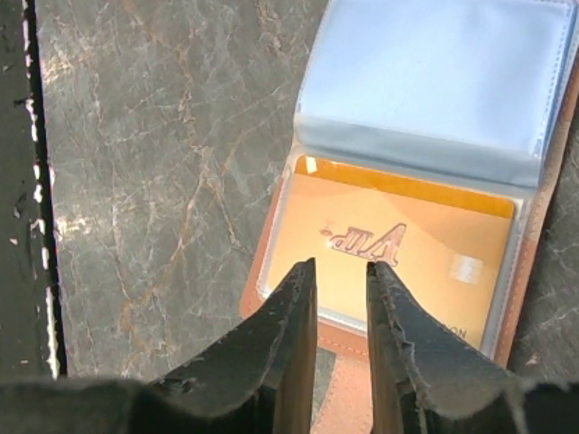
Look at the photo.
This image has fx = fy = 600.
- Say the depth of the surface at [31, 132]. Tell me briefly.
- Looking through the camera, the surface at [31, 132] is about 0.329 metres away.
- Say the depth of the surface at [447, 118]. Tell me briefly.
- Looking through the camera, the surface at [447, 118] is about 0.202 metres away.
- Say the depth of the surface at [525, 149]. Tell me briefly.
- Looking through the camera, the surface at [525, 149] is about 0.188 metres away.
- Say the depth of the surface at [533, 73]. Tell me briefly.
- Looking through the camera, the surface at [533, 73] is about 0.188 metres away.
